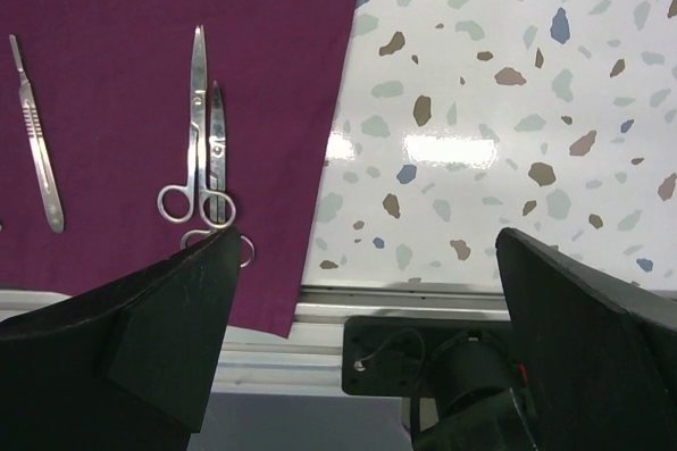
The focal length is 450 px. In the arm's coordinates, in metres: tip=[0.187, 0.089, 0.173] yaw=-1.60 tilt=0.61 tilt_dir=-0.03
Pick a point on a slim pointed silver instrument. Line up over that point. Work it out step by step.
Slim pointed silver instrument: pixel (43, 172)
Spot straight below the gripper: (370, 147)
Gap right in the image ~ -0.228 m
Gap up in the image ~ -0.017 m
Image right, in the arm's axes = (cos(yaw), sin(yaw)) = (cos(-1.60), sin(-1.60)) = (-0.029, -1.000)
Image up, in the arm's axes = (-sin(yaw), cos(yaw)) = (1.000, -0.029)
Move = gap right * image right + gap up * image up = -0.228 * (-0.029, -1.000) + (-0.017) * (1.000, -0.029) = (-0.010, 0.228) m
Target = tip + move = (0.187, 0.089) + (-0.010, 0.228) = (0.177, 0.317) m
Length of the move = sqrt((-0.010)**2 + 0.228**2) = 0.228 m
Lined up before moving (within 0.02 m)? 0.228 >= 0.02, so no
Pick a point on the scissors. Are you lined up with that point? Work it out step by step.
Scissors: pixel (195, 98)
Spot straight below the gripper: (370, 147)
Gap right in the image ~ -0.115 m
Gap up in the image ~ 0.034 m
Image right, in the arm's axes = (cos(yaw), sin(yaw)) = (cos(-1.60), sin(-1.60)) = (-0.029, -1.000)
Image up, in the arm's axes = (-sin(yaw), cos(yaw)) = (1.000, -0.029)
Move = gap right * image right + gap up * image up = -0.115 * (-0.029, -1.000) + 0.034 * (1.000, -0.029) = (0.037, 0.114) m
Target = tip + move = (0.187, 0.089) + (0.037, 0.114) = (0.224, 0.203) m
Length of the move = sqrt(0.037**2 + 0.114**2) = 0.120 m
Lined up (within 0.02 m)? 0.120 >= 0.02, so no
